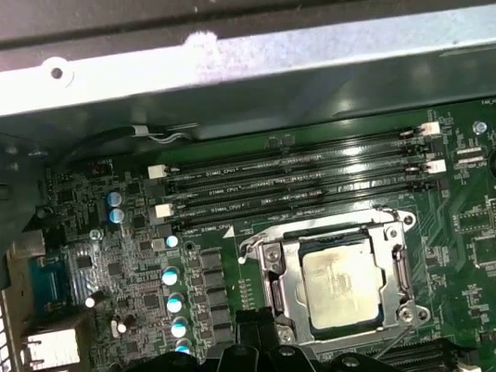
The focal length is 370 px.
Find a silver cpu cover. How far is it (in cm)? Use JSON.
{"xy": [335, 270], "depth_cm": 20.1}
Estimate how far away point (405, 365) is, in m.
0.208
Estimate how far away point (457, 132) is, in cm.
21.4
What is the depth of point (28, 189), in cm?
15.1
